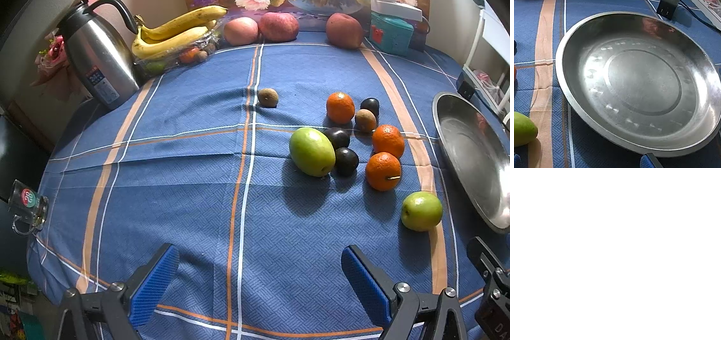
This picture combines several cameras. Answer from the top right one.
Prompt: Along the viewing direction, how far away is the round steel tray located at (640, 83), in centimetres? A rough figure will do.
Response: 24

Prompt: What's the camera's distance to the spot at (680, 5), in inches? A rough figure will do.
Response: 17

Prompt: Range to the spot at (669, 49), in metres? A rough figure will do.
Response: 0.29

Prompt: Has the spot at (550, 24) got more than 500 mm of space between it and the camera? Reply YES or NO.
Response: NO

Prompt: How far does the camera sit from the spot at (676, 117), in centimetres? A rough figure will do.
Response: 22

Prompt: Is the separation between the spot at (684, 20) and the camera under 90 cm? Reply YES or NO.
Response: YES

